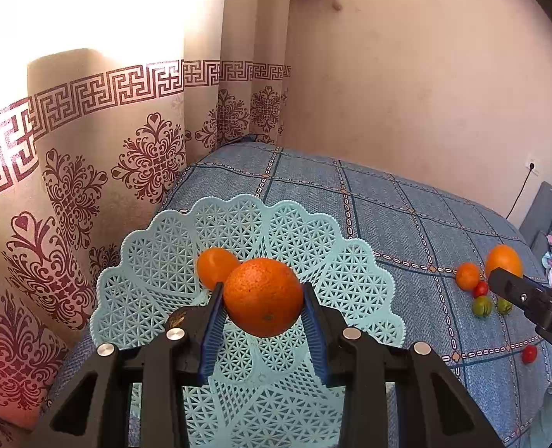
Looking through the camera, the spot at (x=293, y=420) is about 11cm away.
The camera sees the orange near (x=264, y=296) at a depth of 9cm.
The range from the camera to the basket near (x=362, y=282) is 19cm.
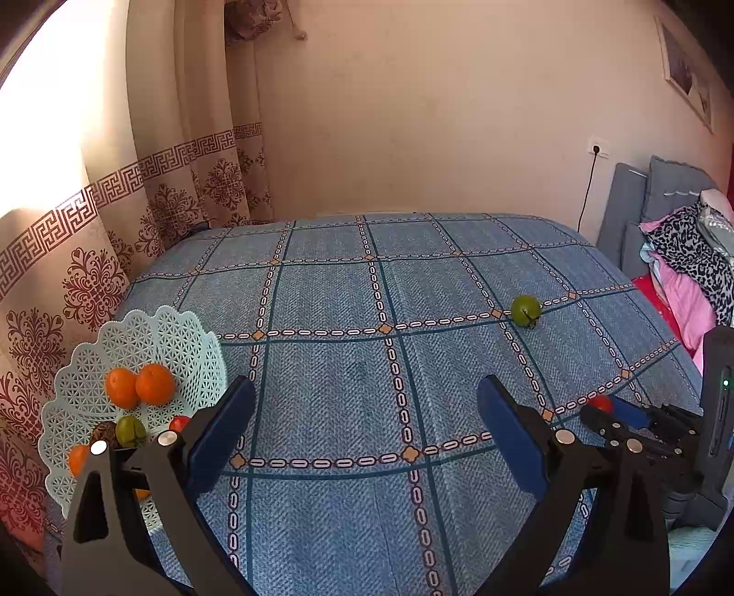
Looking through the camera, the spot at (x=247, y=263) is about 36cm away.
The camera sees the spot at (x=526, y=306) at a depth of 26cm.
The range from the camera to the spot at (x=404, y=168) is 100cm.
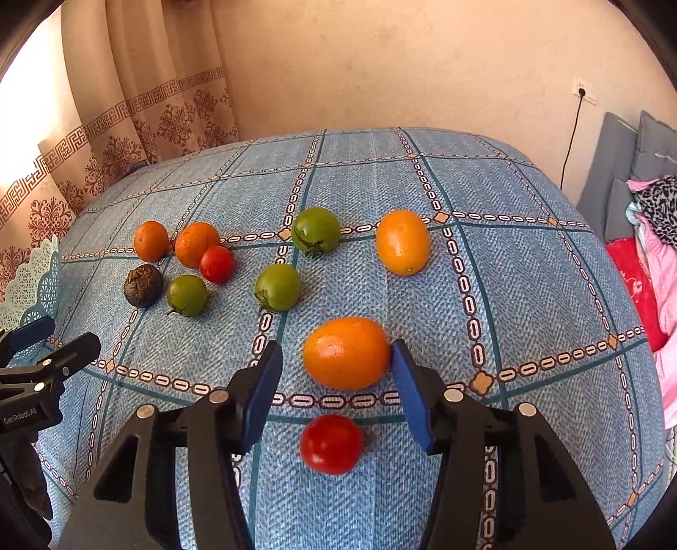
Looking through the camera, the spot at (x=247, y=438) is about 6cm away.
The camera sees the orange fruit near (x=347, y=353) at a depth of 11cm.
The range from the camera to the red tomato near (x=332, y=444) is 9cm.
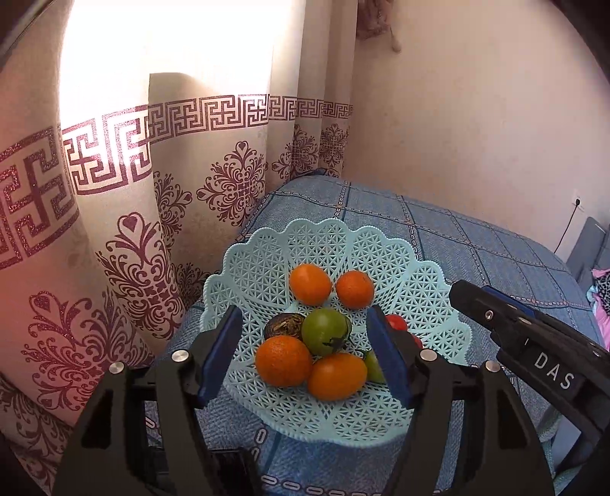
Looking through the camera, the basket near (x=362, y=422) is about 12cm away.
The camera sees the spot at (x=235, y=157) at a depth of 31cm.
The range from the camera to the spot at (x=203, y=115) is 26cm.
